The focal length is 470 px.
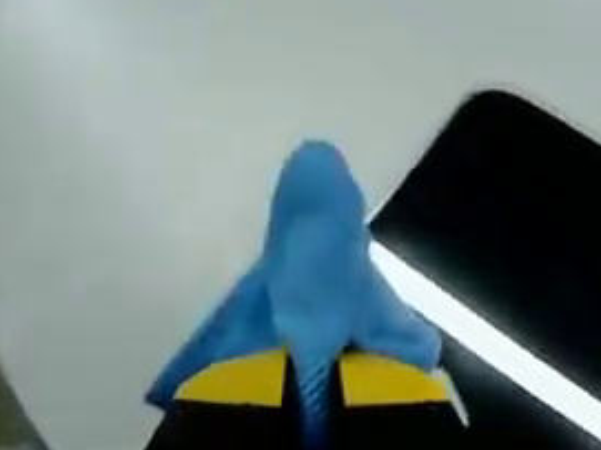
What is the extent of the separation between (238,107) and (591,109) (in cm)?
14.3

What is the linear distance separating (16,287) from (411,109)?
179mm

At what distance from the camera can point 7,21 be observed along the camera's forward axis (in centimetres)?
25.1

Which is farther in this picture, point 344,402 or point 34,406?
point 34,406

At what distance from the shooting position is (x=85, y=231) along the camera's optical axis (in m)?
0.177

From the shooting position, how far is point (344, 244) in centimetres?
12.2

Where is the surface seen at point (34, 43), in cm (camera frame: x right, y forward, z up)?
(-16.1, 23.3, 10.3)

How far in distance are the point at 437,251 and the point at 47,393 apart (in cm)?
15.2

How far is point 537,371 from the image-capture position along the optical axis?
0.125 metres

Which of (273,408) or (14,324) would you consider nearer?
(273,408)

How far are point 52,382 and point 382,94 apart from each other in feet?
0.561

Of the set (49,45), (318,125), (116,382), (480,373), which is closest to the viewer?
(480,373)

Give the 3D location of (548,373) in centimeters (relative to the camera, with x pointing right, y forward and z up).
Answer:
(7.5, 12.4, -4.8)

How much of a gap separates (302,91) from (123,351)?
4.77 inches

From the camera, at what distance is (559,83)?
0.529 feet

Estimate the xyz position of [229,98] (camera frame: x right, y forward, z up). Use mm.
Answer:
(-29, 187, 52)

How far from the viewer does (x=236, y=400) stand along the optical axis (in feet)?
0.283

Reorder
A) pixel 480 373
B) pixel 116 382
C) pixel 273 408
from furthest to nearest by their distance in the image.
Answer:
pixel 116 382
pixel 480 373
pixel 273 408

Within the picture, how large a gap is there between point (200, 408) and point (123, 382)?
8.6 centimetres

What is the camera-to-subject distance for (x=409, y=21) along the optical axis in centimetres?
18.5

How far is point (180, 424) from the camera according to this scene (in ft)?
0.253

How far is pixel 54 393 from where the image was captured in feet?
0.508

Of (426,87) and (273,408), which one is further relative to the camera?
(426,87)
